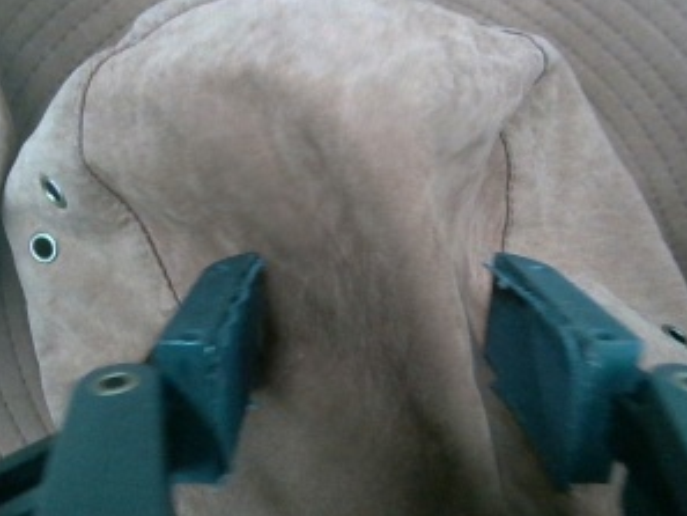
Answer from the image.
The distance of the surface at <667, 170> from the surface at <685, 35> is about 2 inches.
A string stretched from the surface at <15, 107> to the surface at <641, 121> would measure 10 inches.
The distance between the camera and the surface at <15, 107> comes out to 8 inches.
